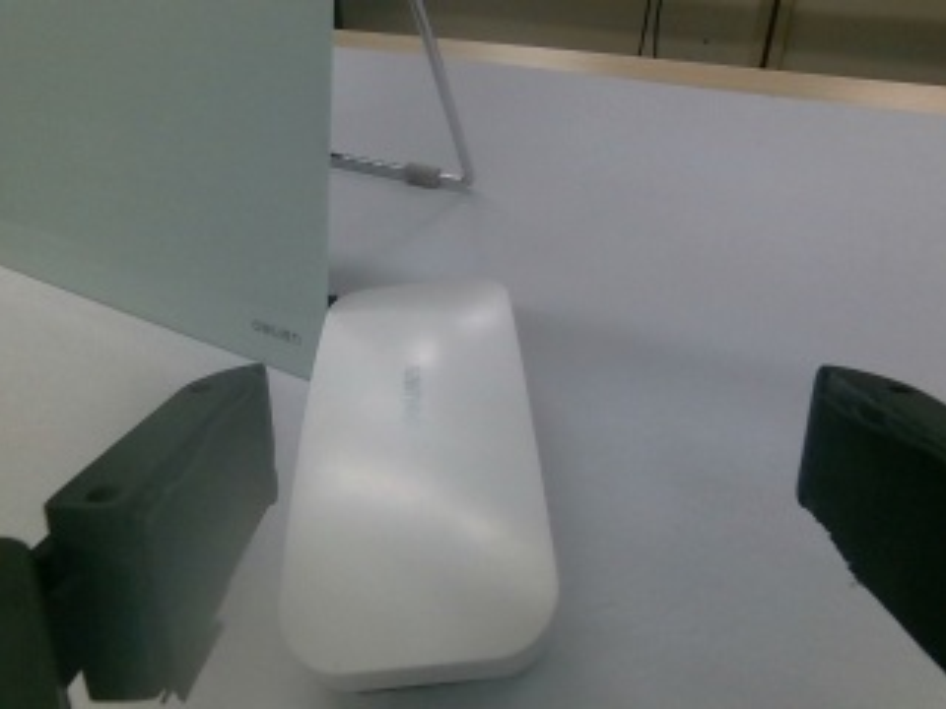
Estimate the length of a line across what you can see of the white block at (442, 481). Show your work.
Actual size ≈ 6.0 cm
Endpoints: (290, 497), (538, 472)
Apparent size = √((538 - 290)² + (497 - 472)²) = 249 px
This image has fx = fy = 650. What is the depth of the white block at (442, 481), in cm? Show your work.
Distance from the camera = focal length · actual size / apparent size = 650 · 6.0 / 249 = 15.7 cm
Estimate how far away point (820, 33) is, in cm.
137.5
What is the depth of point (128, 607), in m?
0.061
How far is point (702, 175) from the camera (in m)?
0.317
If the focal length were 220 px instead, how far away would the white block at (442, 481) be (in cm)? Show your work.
Distance from the camera = focal length · actual size / apparent size = 220 · 6.0 / 249 = 5.3 cm
